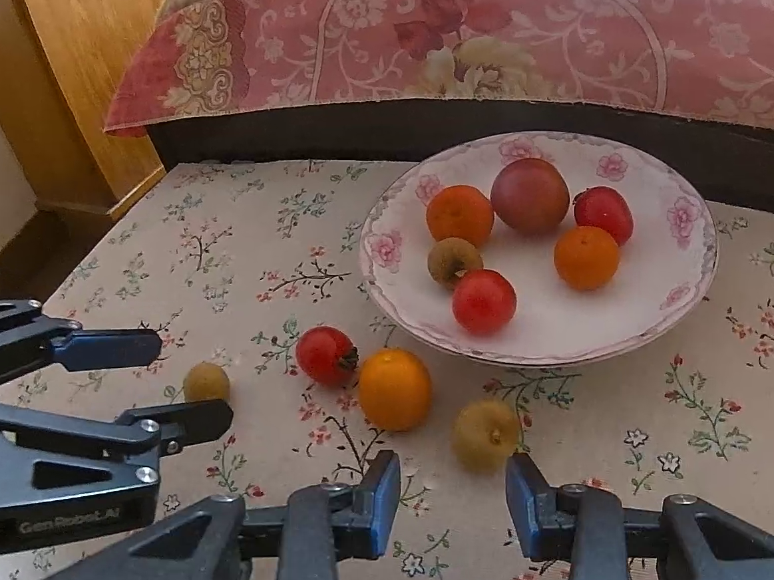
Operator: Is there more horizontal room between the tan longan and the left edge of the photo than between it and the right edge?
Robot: no
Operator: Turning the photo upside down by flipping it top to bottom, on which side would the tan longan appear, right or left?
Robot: left
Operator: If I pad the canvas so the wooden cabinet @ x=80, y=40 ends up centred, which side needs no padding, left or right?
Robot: right
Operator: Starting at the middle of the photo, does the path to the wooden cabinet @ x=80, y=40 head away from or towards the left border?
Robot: towards
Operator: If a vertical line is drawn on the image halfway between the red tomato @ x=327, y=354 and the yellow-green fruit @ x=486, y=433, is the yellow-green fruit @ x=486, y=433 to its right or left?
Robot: right
